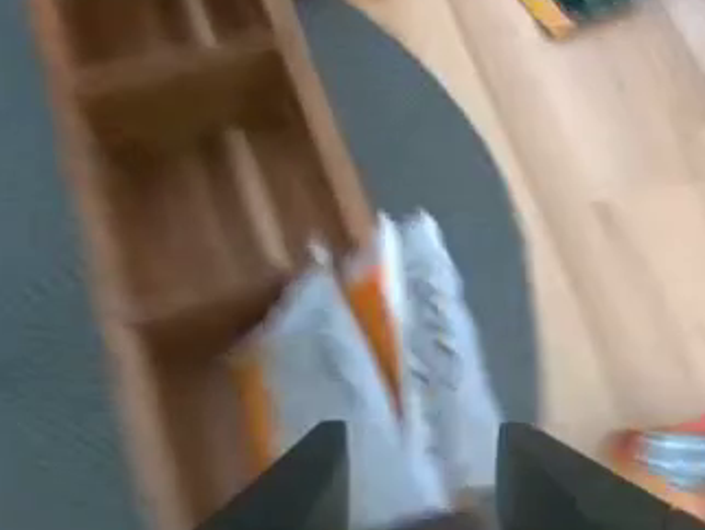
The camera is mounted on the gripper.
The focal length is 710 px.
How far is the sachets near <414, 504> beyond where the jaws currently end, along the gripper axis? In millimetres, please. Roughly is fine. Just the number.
35
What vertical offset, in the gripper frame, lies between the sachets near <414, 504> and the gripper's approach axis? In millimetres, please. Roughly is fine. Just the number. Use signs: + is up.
-34
